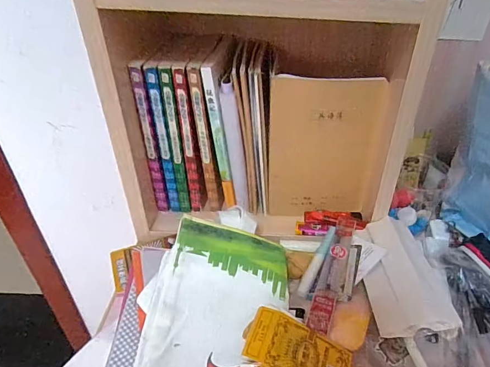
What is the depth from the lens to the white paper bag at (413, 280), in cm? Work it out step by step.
Edge pixels: (385, 216), (422, 329)
Actual size across the line of sight ≈ 13.5 cm
Apparent size = √((422 - 385)² + (329 - 216)²) = 119 px
Focal length ≈ 370 px
Depth = focal length · actual size / apparent size = 370 · 13.5 / 119 = 42.0 cm
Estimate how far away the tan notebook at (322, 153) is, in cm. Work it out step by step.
Edge pixels: (331, 78), (331, 211)
Actual size across the line of sight ≈ 17.4 cm
Apparent size = 211 - 78 = 133 px
Depth = focal length · actual size / apparent size = 370 · 17.4 / 133 = 48.4 cm
